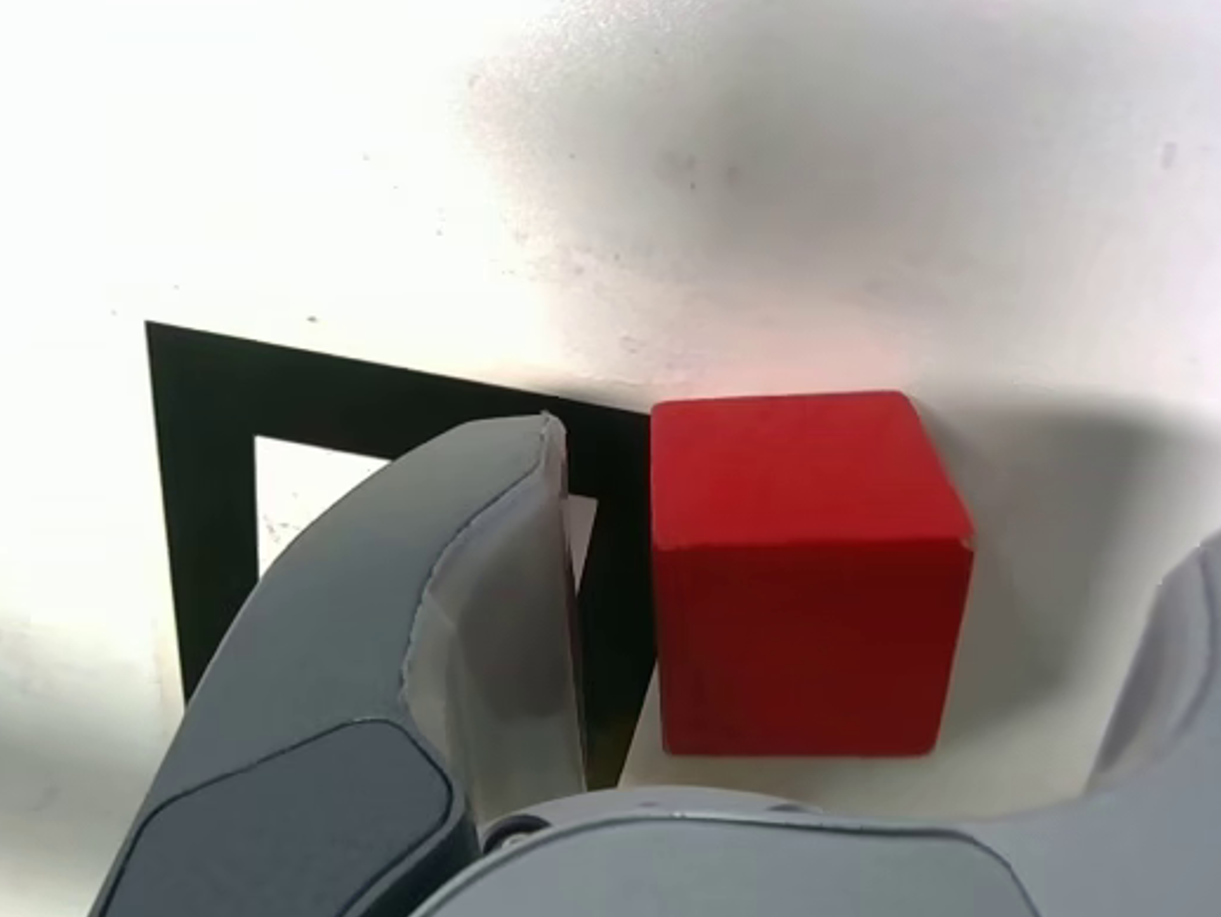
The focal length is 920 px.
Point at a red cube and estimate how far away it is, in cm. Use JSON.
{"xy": [807, 569], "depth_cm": 11.0}
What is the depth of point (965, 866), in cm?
5.7
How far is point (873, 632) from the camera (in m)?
0.113
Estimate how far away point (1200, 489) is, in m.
0.149
